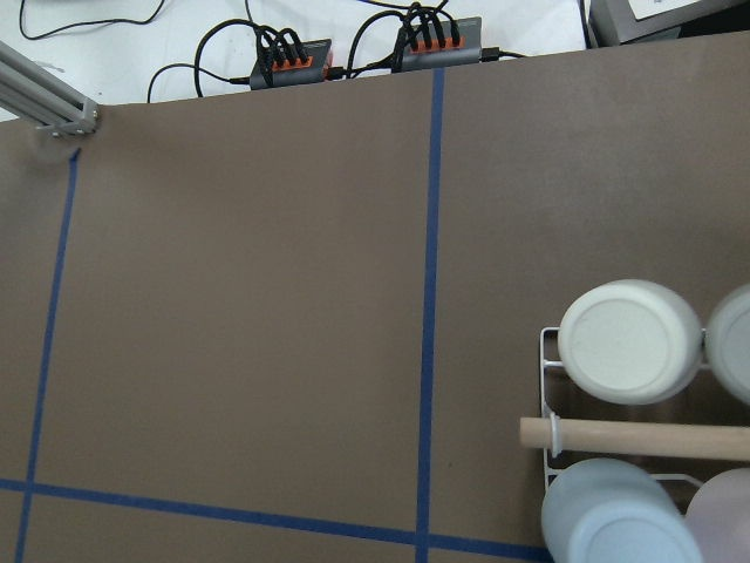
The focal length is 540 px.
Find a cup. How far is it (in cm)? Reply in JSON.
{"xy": [607, 513], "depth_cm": 24.9}
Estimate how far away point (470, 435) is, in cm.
42.2
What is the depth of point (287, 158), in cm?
51.8
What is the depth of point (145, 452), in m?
0.500
